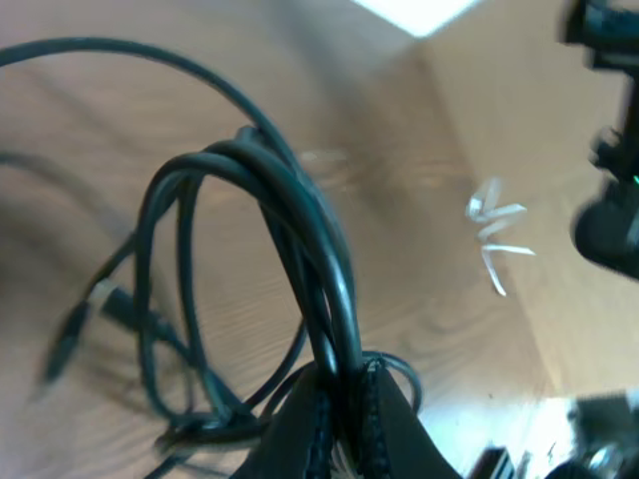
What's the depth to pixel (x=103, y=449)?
24.8 centimeters
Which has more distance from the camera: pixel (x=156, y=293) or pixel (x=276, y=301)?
pixel (x=276, y=301)
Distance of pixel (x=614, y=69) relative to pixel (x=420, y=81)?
60.6 centimeters
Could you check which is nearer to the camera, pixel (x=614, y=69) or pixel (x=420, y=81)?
pixel (x=614, y=69)
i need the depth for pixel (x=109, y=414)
25.6 centimeters
